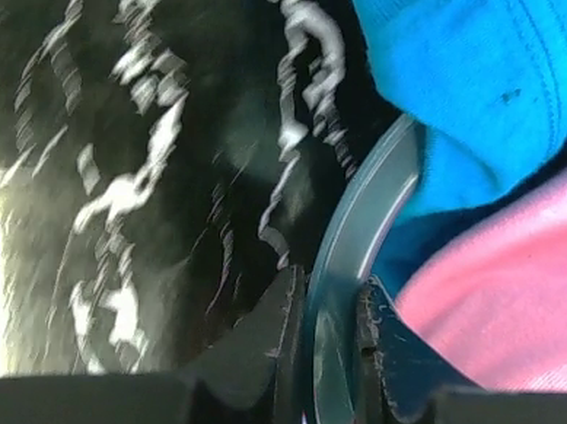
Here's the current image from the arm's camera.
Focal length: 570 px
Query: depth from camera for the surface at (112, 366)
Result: 188 mm
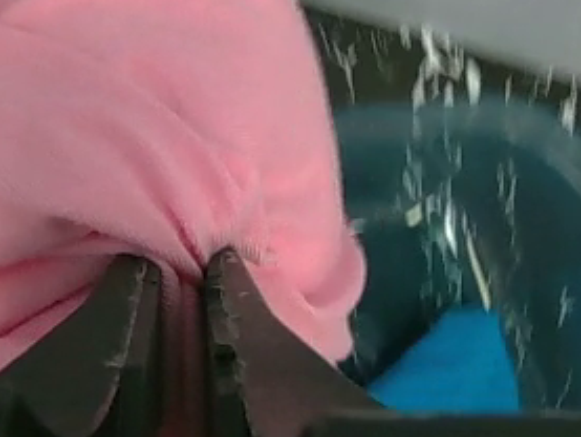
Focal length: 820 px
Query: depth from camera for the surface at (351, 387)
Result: 88 mm
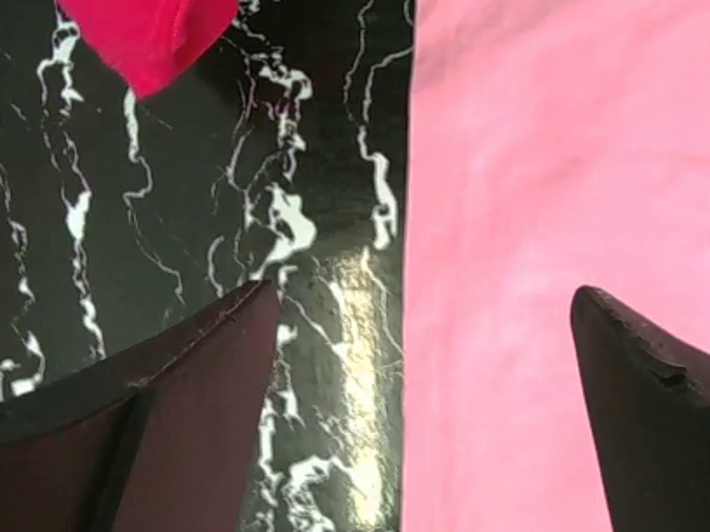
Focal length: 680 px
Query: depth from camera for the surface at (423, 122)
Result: 363 mm
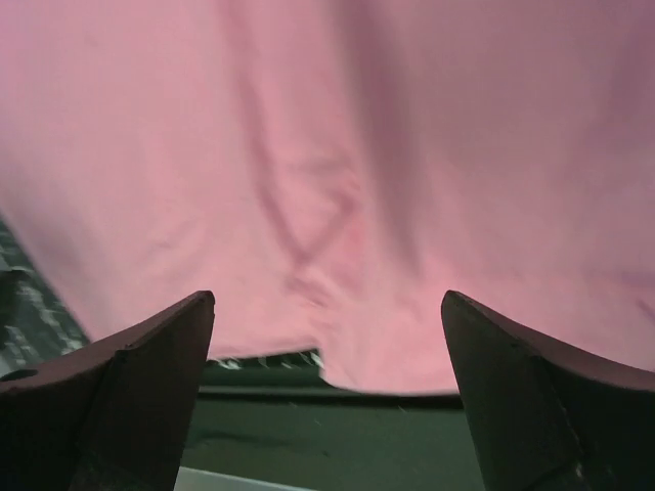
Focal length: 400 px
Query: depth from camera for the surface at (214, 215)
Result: 298 mm
